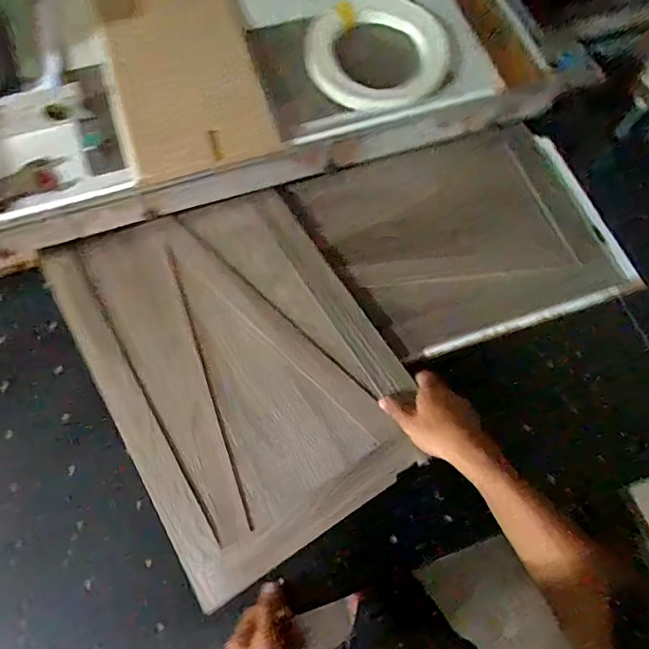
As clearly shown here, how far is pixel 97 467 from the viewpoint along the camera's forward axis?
652 mm

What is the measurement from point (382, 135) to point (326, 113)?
108 mm

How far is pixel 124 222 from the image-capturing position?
732mm

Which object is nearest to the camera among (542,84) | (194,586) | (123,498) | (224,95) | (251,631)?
(251,631)

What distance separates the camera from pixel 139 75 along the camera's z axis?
726 millimetres

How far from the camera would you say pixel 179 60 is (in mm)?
741

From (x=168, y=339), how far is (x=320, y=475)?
12.03 inches

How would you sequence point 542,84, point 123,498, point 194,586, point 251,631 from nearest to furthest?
point 251,631 < point 194,586 < point 123,498 < point 542,84

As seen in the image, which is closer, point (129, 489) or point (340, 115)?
point (129, 489)

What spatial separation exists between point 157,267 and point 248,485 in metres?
0.376

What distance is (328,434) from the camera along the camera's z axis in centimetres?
63.1

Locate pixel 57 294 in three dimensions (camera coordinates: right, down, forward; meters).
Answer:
(-0.421, -0.047, 0.724)

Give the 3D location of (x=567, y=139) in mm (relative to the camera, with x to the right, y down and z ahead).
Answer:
(573, -437, 1083)

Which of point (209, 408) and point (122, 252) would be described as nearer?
point (209, 408)

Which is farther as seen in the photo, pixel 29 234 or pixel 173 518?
pixel 29 234

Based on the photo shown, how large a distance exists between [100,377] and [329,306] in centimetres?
35.7

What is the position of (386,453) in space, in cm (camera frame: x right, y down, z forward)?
(8.3, 17.3, 61.6)

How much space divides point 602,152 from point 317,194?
676mm

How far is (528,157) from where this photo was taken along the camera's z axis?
0.835m

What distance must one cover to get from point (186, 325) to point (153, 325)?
51mm

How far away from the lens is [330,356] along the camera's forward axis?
0.680 meters

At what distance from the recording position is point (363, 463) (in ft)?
2.017

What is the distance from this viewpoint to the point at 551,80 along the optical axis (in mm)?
786
